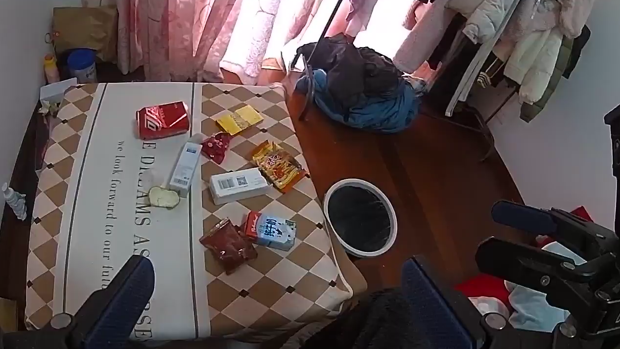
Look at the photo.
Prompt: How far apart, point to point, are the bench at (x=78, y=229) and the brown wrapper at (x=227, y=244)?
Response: 26.9 centimetres

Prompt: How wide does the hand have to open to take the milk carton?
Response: 5.4 centimetres

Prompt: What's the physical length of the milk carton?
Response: 9.5 centimetres

